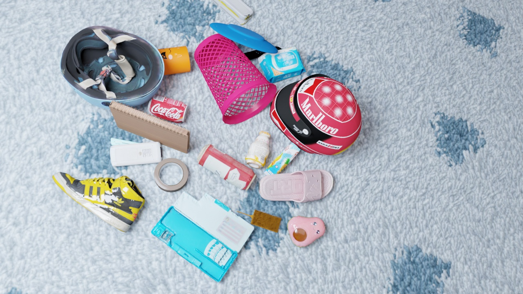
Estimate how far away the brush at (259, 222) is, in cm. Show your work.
Opposite edges: (237, 211), (279, 225)
Real size across the line of sight ~ 12.8 cm
Apparent size = sqrt((279 - 237)**2 + (225 - 211)**2) = 44 px
Focal length ~ 370 px
Distance = focal length * real size / apparent size = 370 * 12.8 / 44 = 107.6 cm
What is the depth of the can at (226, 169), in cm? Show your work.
Opposite edges: (200, 150), (252, 182)
Real size across the line of sight ~ 17.5 cm
Apparent size = sqrt((252 - 200)**2 + (182 - 150)**2) = 61 px
Distance = focal length * real size / apparent size = 370 * 17.5 / 61 = 106.1 cm
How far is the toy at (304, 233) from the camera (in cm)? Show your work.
Opposite edges: (287, 229), (325, 229)
Real size across the line of sight ~ 10.9 cm
Apparent size = 325 - 287 = 38 px
Distance = focal length * real size / apparent size = 370 * 10.9 / 38 = 106.1 cm
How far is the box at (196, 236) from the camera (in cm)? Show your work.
Opposite edges: (168, 208), (237, 256)
Real size across the line of sight ~ 23.1 cm
Apparent size = sqrt((237 - 168)**2 + (256 - 208)**2) = 84 px
Distance = focal length * real size / apparent size = 370 * 23.1 / 84 = 101.8 cm
